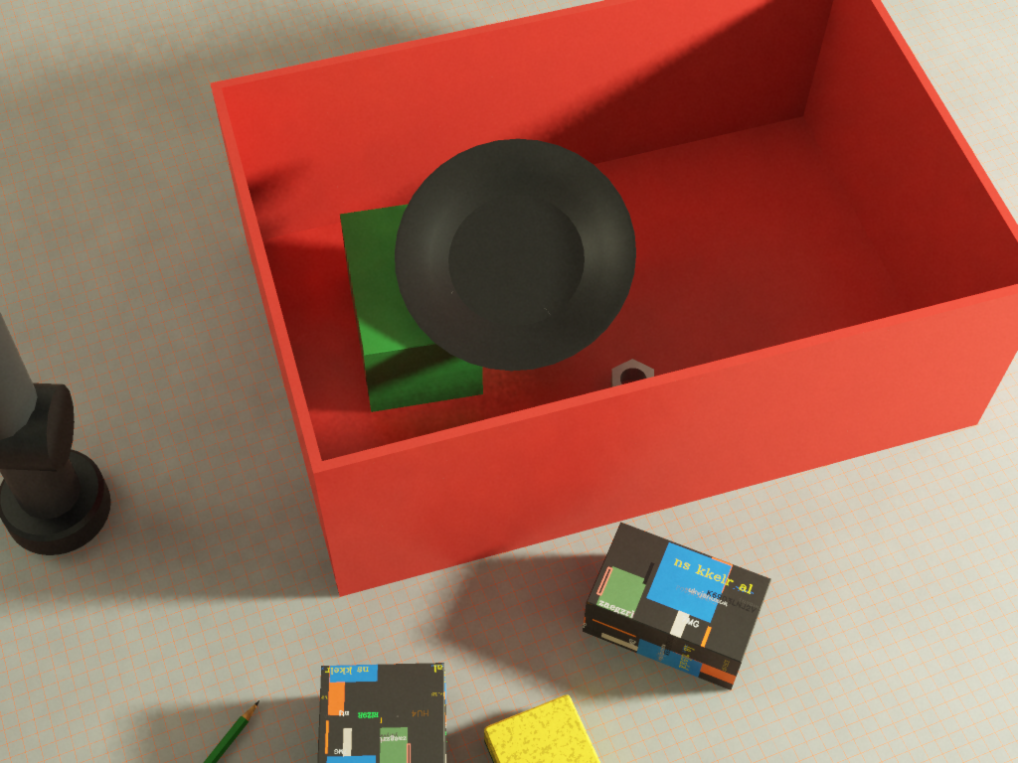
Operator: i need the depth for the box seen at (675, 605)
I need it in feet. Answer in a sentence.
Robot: From the viewpoint of this photo, the box seen at (675, 605) is 3.9 ft away.
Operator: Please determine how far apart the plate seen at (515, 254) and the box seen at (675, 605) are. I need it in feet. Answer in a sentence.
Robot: Taking depth into account, the plate seen at (515, 254) and the box seen at (675, 605) are 1.1 ft apart.
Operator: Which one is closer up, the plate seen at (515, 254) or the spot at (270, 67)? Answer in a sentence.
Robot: Weighing the plate seen at (515, 254) against the spot at (270, 67) for camera distance, the nearer is the plate seen at (515, 254).
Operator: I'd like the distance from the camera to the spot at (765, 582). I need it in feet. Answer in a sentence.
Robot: The distance between the lens and the spot at (765, 582) is 4.0 ft.
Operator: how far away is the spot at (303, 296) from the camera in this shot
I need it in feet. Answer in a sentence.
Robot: The camera sees the spot at (303, 296) at a depth of 4.7 ft.
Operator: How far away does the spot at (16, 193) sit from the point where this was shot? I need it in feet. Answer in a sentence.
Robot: The spot at (16, 193) has a depth from the camera of 4.9 ft.
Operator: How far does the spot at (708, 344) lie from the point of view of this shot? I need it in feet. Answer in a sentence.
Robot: The range from the camera to the spot at (708, 344) is 4.6 ft.
